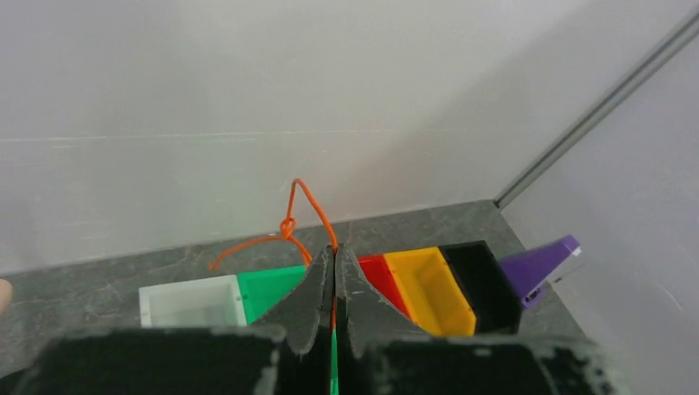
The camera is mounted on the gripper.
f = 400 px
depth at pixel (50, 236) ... 49.2 cm.
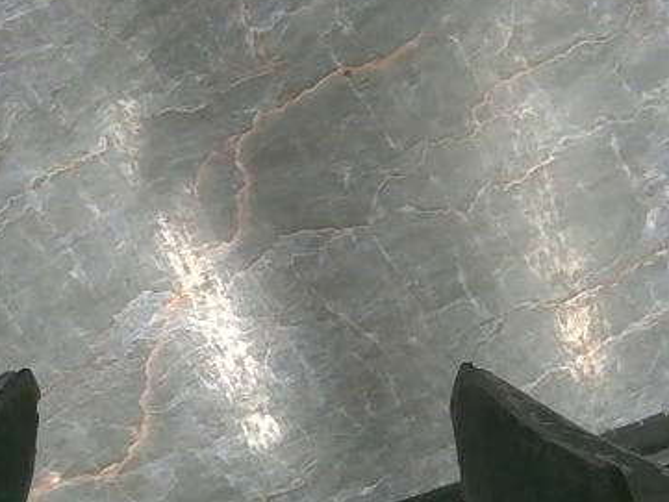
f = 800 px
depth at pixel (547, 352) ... 34.2 cm.
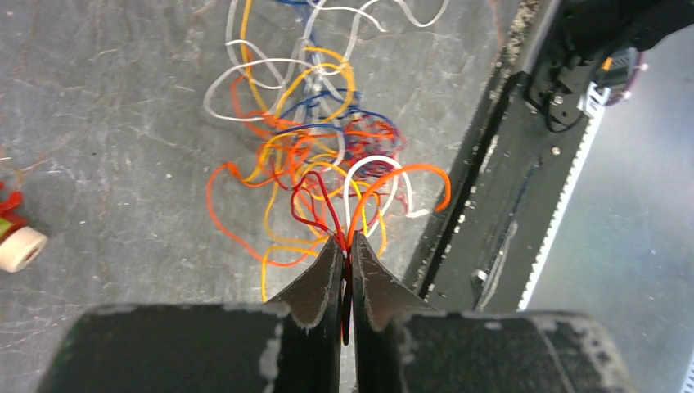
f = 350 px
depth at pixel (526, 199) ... 38.2 cm.
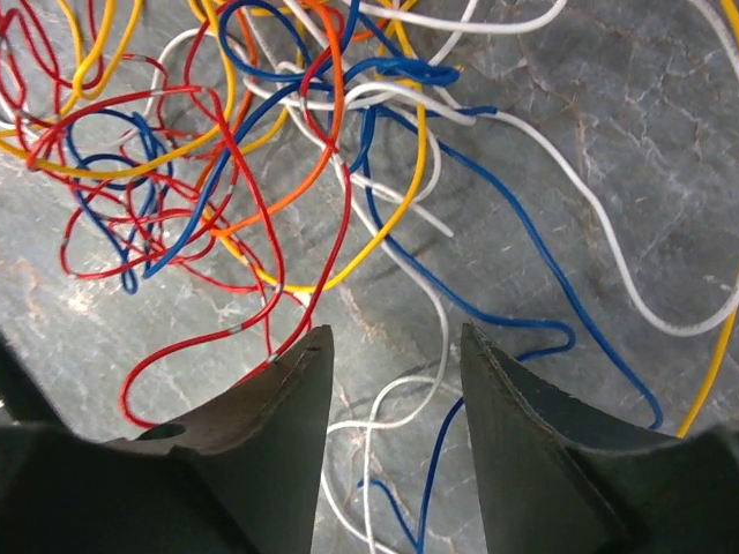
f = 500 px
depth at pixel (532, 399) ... 8.7 cm.
